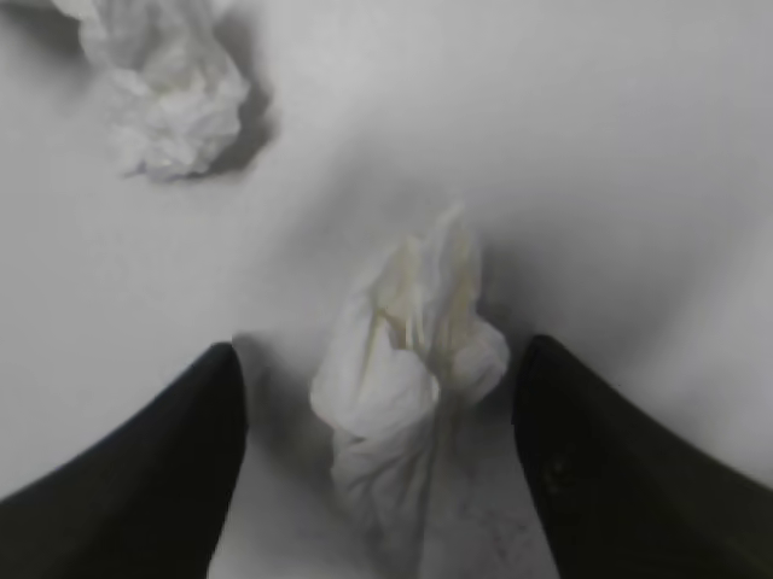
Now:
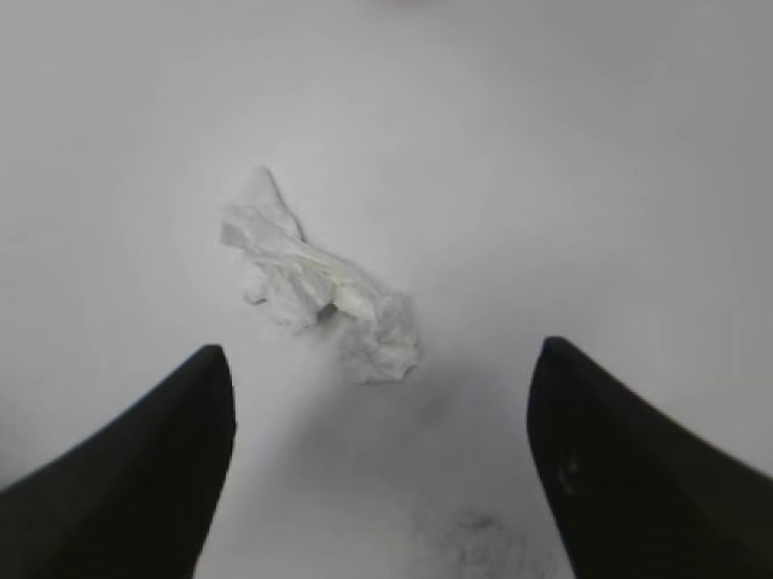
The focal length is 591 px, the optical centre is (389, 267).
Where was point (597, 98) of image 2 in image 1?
out of view
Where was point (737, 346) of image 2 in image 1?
out of view
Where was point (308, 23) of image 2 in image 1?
out of view
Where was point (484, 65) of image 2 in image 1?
out of view
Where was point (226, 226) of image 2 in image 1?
out of view
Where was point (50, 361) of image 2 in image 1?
out of view
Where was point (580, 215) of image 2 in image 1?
out of view
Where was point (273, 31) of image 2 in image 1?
out of view
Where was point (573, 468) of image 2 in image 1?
on the gripper
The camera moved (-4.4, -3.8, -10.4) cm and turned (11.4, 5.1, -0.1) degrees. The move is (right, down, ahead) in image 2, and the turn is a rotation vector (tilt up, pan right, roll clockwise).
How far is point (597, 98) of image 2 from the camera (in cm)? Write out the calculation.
Same point in image 1: out of view, so can't triangulate
Depth ≈ 21.7 cm
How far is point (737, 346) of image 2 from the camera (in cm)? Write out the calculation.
Same point in image 1: out of view, so can't triangulate
Depth ≈ 21.5 cm
